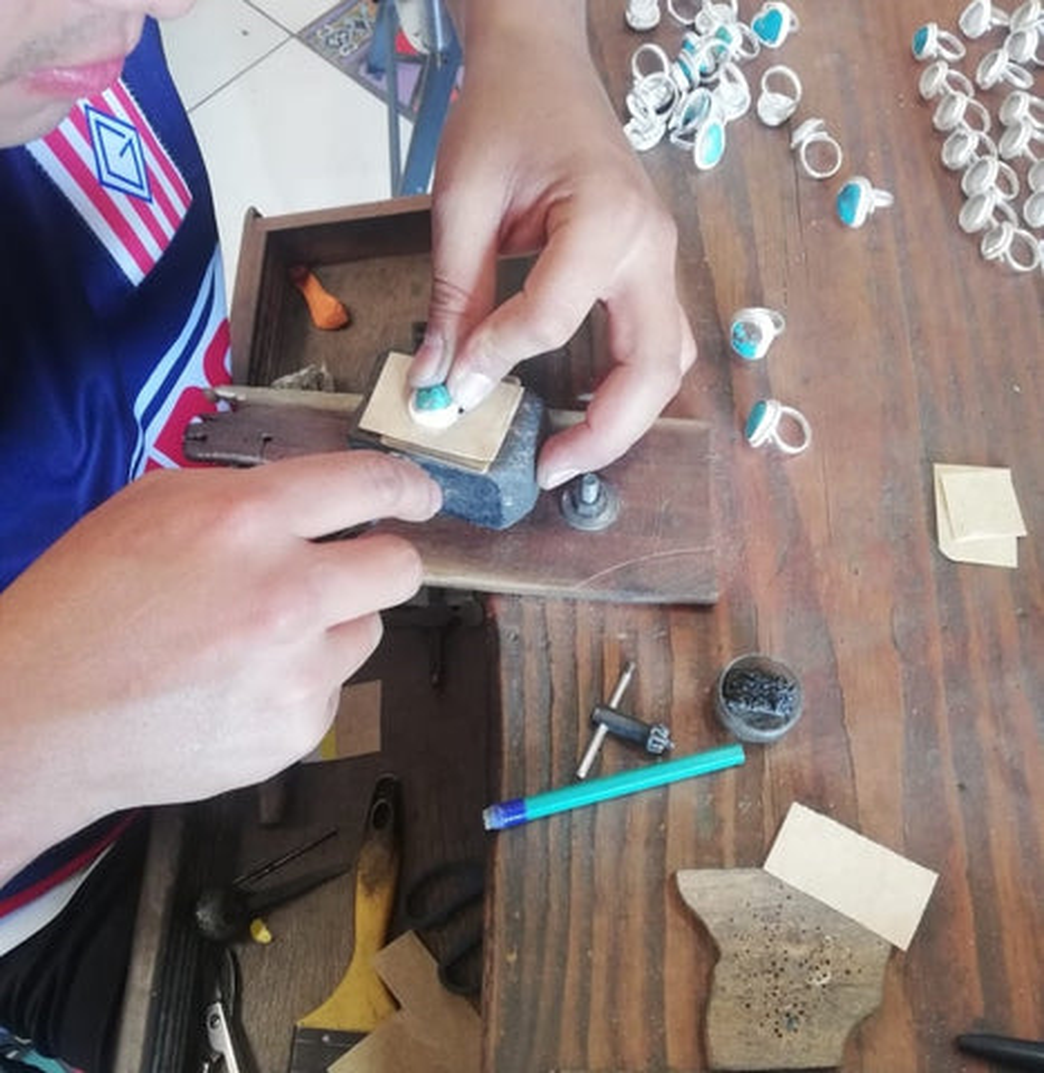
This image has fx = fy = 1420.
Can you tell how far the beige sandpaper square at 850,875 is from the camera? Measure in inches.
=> 23.5 in
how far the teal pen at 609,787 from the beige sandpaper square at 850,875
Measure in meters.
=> 0.108 m
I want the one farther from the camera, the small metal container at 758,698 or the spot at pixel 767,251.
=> the spot at pixel 767,251
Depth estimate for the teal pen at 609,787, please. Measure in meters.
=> 0.612 m
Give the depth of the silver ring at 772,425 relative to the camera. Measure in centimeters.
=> 68.2 cm
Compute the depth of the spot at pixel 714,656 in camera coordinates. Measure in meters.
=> 0.644 m
